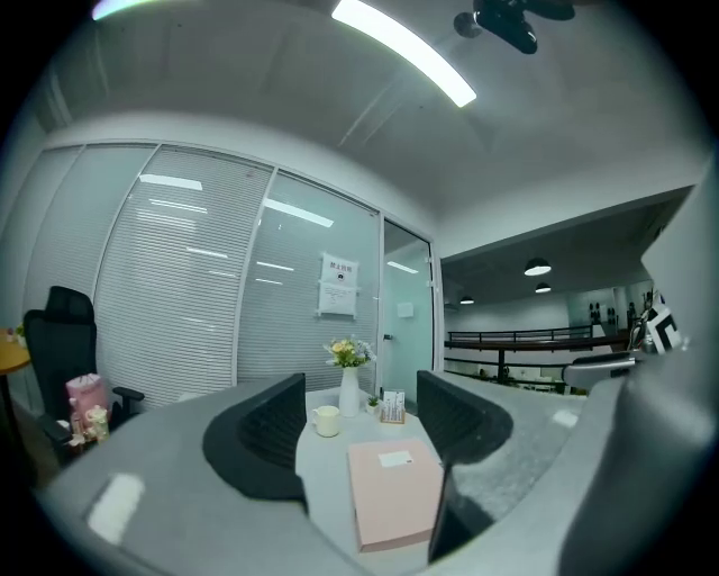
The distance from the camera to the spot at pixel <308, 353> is 110 centimetres.
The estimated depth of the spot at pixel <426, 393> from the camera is 8 centimetres.
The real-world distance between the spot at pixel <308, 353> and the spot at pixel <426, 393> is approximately 117 centimetres.
